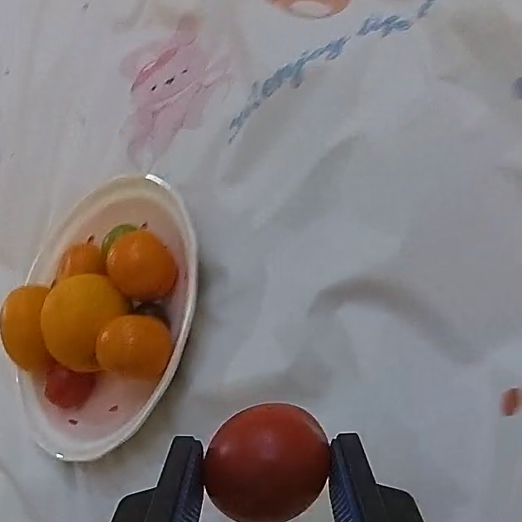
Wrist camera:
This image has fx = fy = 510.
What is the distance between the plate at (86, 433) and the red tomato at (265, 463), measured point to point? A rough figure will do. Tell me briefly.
My estimate is 235 millimetres.
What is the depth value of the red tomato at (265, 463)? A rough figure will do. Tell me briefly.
116 millimetres, roughly.
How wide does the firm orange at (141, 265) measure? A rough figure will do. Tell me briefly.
Around 38 millimetres across.
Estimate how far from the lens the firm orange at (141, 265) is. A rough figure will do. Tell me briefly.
It's 293 millimetres away.
